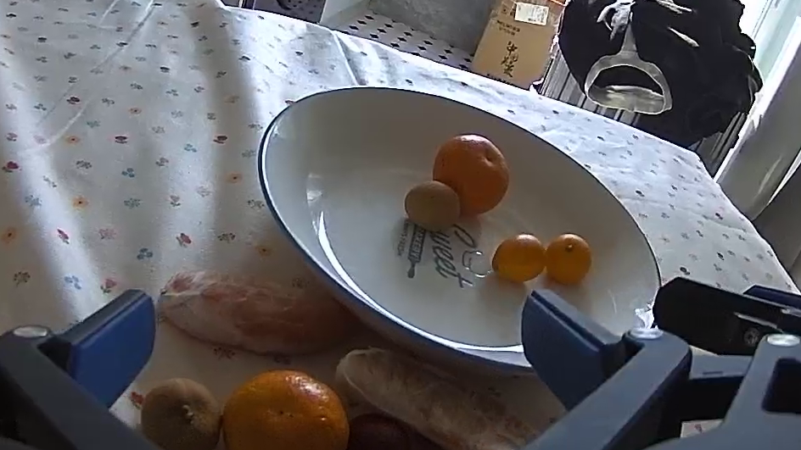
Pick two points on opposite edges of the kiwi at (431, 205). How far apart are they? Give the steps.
True size ≈ 2.8 cm
Opposite edges: (404, 208), (459, 203)
Size in pixels = √((459 - 404)² + (208 - 203)²) = 55 px
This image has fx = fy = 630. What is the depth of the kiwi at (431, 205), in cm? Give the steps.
Distance = focal length · true size / size in pixels = 630 · 2.8 / 55 = 32.1 cm
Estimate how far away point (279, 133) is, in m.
0.300
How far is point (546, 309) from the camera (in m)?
0.125
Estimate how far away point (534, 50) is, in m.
2.407
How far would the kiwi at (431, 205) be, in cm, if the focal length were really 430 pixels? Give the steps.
Distance = focal length · true size / size in pixels = 430 · 2.8 / 55 = 21.9 cm
